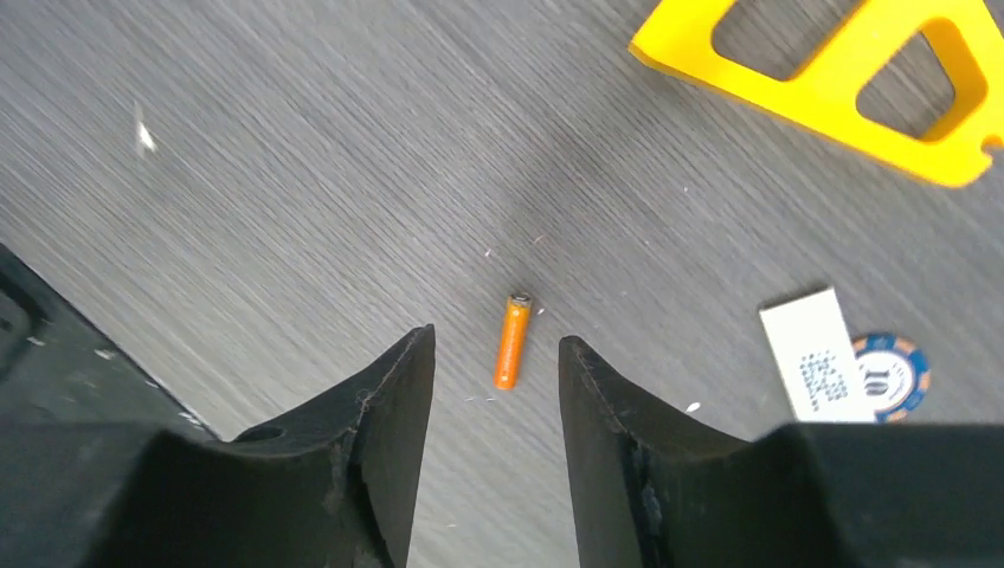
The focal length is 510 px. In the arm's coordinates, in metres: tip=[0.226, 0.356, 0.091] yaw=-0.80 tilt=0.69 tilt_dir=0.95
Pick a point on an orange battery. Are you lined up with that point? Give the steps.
Orange battery: pixel (517, 307)
Where the gripper would land if lowered vertically: (524, 288)
Offset right in the image ≈ -0.002 m
Offset up in the image ≈ -0.006 m
Image right, in the arm's axes = (cos(yaw), sin(yaw)) = (cos(-0.80), sin(-0.80)) = (0.697, -0.717)
Image up, in the arm's axes = (-sin(yaw), cos(yaw)) = (0.717, 0.697)
Move = offset right × image right + offset up × image up = -0.002 × (0.697, -0.717) + (-0.006) × (0.717, 0.697) = (-0.006, -0.003) m
Goal = tip + move = (0.226, 0.356) + (-0.006, -0.003) = (0.220, 0.353) m
Distance to move = √((-0.006)² + (-0.003)²) = 0.007 m
Lined up (within 0.02 m)? 0.007 < 0.02, so yes
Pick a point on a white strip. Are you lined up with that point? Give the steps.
White strip: pixel (803, 324)
Where the gripper would land if lowered vertically: (524, 288)
Offset right in the image ≈ 0.115 m
Offset up in the image ≈ -0.011 m
Image right, in the arm's axes = (cos(yaw), sin(yaw)) = (cos(-0.80), sin(-0.80)) = (0.697, -0.717)
Image up, in the arm's axes = (-sin(yaw), cos(yaw)) = (0.717, 0.697)
Move = offset right × image right + offset up × image up = 0.115 × (0.697, -0.717) + (-0.011) × (0.717, 0.697) = (0.072, -0.090) m
Goal = tip + move = (0.226, 0.356) + (0.072, -0.090) = (0.298, 0.266) m
Distance to move = √(0.072² + (-0.090)²) = 0.115 m
Lined up (within 0.02 m)? 0.115 ≥ 0.02, so no
